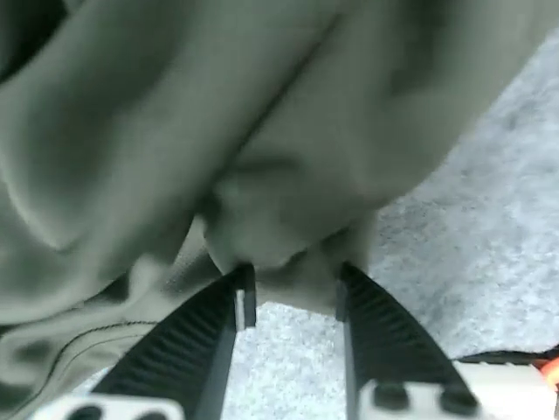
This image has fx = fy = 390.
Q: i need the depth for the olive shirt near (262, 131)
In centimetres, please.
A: About 12 cm
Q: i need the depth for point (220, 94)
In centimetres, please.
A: About 11 cm
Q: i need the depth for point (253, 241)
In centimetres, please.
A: About 13 cm
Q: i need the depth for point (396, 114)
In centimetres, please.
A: About 12 cm
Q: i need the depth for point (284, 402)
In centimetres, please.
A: About 20 cm
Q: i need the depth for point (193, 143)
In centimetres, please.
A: About 11 cm
